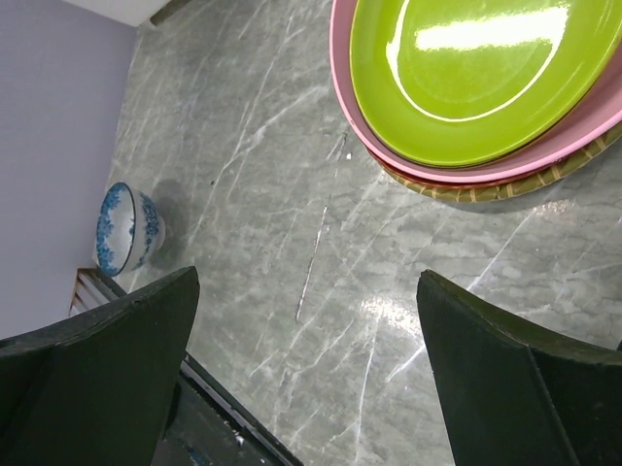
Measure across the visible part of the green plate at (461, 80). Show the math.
Physical size ≈ 13.4 cm
Edge pixels: (354, 83), (592, 83)
Apparent size = 592 - 354 = 238 px
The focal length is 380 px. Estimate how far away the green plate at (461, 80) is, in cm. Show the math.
Depth = focal length · physical size / apparent size = 380 · 13.4 / 238 = 21.4 cm
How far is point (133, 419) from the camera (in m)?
0.10
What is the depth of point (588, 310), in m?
0.20
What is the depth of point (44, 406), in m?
0.07
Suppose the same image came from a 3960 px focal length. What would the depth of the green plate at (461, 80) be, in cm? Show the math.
Depth = focal length · physical size / apparent size = 3960 · 13.4 / 238 = 223.0 cm
